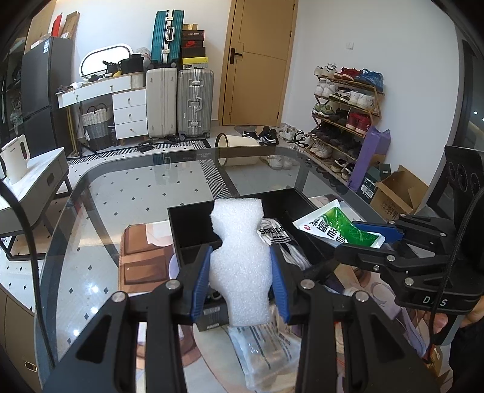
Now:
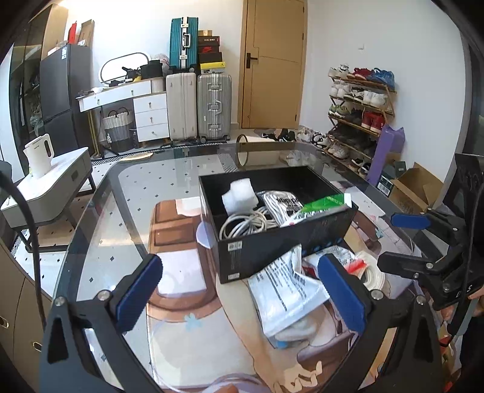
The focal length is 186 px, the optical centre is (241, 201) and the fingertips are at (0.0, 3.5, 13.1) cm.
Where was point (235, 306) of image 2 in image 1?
[216, 355]
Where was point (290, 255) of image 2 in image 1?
[274, 310]
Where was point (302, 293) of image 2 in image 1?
[286, 352]
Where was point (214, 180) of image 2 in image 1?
[185, 211]
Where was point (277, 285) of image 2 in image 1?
[260, 339]
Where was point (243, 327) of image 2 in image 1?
[226, 376]
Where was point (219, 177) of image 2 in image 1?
[191, 208]
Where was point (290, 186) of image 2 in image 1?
[274, 211]
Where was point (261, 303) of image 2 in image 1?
[243, 357]
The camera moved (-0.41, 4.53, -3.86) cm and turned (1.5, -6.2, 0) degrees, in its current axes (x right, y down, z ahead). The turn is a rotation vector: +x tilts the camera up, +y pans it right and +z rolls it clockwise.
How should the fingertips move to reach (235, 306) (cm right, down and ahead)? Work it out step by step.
Same point in image 1: (216, 355)
Lens distortion: too large to triangulate
Estimated depth: about 17.0 cm
Right of the camera: about -0.6 cm
Down from the camera: about 10.9 cm
From the fingertips = (right, down, depth) - fingertips = (-0.6, 10.9, 17.0) - (0.0, 3.5, 13.1) = (-0.6, 7.4, 3.9) cm
Between the fingers? no
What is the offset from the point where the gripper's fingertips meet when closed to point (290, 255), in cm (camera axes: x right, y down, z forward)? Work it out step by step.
Same point in image 1: (274, 310)
Lens distortion: too large to triangulate
Estimated depth: about 17.6 cm
Right of the camera: about 5.0 cm
Down from the camera: about 5.4 cm
From the fingertips = (right, down, depth) - fingertips = (5.0, 5.4, 17.6) - (0.0, 3.5, 13.1) = (5.0, 1.9, 4.5) cm
Between the fingers? no
